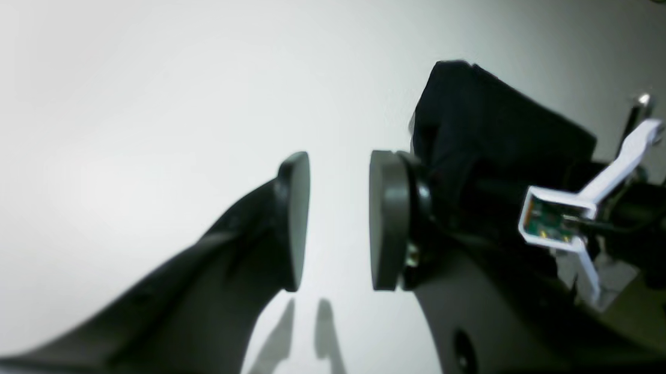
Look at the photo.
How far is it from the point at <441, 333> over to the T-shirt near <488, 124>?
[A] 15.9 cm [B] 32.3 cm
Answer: B
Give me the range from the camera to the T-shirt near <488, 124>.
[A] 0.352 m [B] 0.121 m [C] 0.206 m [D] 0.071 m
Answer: A
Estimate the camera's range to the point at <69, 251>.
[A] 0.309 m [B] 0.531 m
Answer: A
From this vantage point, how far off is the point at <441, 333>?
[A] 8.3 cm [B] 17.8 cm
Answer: A
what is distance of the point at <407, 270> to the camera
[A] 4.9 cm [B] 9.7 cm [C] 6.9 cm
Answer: B
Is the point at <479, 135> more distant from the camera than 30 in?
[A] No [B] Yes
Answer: A
